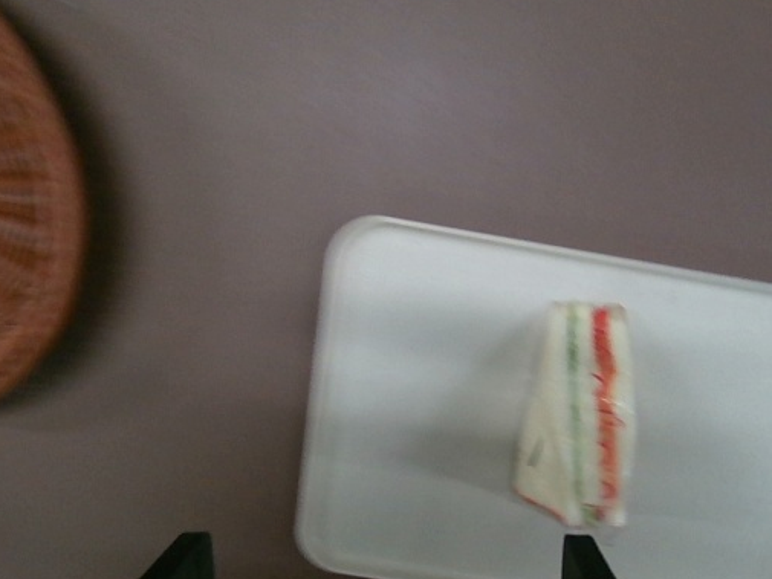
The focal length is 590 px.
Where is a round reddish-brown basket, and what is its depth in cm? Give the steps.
Pixel: (12, 187)
Opposite edges: (13, 32), (13, 387)
Apparent size = 387 - 32 = 355 px
Physical size ≈ 20.2 cm
Depth = focal length * physical size / apparent size = 590 * 20.2 / 355 = 33.6 cm
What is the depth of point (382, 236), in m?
0.384
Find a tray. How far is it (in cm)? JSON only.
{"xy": [757, 375], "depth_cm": 39.9}
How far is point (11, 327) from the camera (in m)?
0.383
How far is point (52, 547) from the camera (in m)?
0.455
